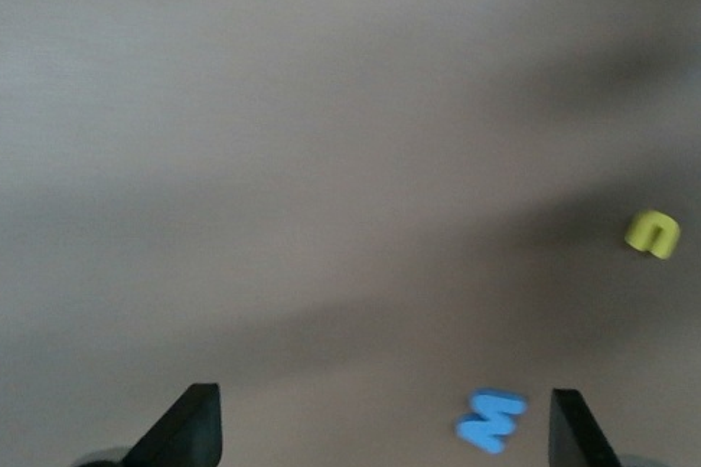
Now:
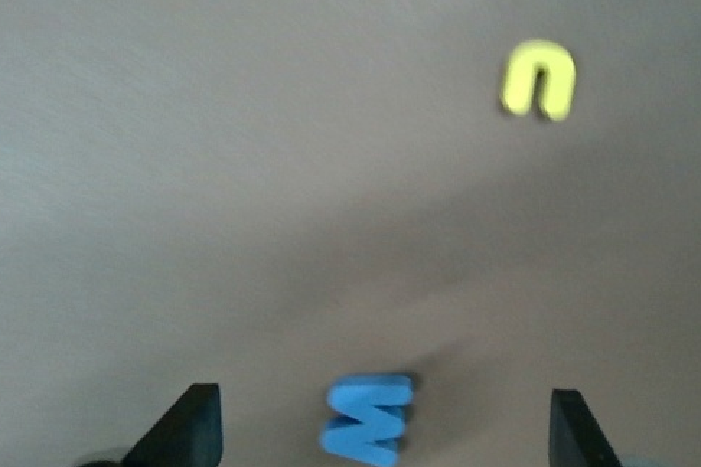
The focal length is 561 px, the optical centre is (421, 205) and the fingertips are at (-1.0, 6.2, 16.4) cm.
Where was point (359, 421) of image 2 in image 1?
[485, 419]
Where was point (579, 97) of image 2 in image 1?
[674, 247]
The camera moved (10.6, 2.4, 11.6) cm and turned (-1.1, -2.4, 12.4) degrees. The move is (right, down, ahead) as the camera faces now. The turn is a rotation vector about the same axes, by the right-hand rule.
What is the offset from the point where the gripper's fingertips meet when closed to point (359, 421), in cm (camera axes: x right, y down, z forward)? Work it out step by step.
Same point in image 1: (485, 419)
Lens distortion: small
Without the rotation = (485, 419) rotated by (1.1, 2.4, -12.4) degrees = (552, 387)
Parallax in x = 552 − 359 = 193 px
Pixels from centre = 552 − 421 = 131 px
Depth = (focal length × move right − pixels from centre × move ahead) / parallax = (561 × 10.6 − 131 × 11.6) / 193 = (5946.6 − 1519.6) / 193 = 4427 / 193 = 22.9 cm
Right of the camera = (x − centre x) × depth / focal length = (359 − 421) × 22.9 / 561 = -2.5 cm
Down from the camera = (y − centre y) × depth / focal length = (421 − 205) × 22.9 / 561 = 8.8 cm
From the fingertips = (right, down, depth) − fingertips = (-2.5, 8.8, 22.9) − (-1.0, 6.2, 16.4) = (-1.5, 2.6, 6.5) cm
Between the fingers? no
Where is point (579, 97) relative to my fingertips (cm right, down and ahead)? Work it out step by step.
Same point in image 1: (674, 247)
Lens distortion: small
Without the rotation = (674, 247) rotated by (1.1, 2.4, -12.4) degrees = (705, 178)
Parallax in x = 705 − 579 = 126 px
Pixels from centre = 705 − 421 = 284 px
Depth = (focal length × move right − pixels from centre × move ahead) / parallax = (561 × 10.6 − 284 × 11.6) / 126 = (5946.6 − 3294.4) / 126 = 2652.2 / 126 = 21.0 cm
Right of the camera = (x − centre x) × depth / focal length = (579 − 421) × 21.0 / 561 = 5.9 cm
Down from the camera = (y − centre y) × depth / focal length = (97 − 205) × 21.0 / 561 = -4.0 cm
From the fingertips = (right, down, depth) − fingertips = (5.9, -4.0, 21.0) − (-1.0, 6.2, 16.4) = (6.9, -10.2, 4.6) cm
Between the fingers? no
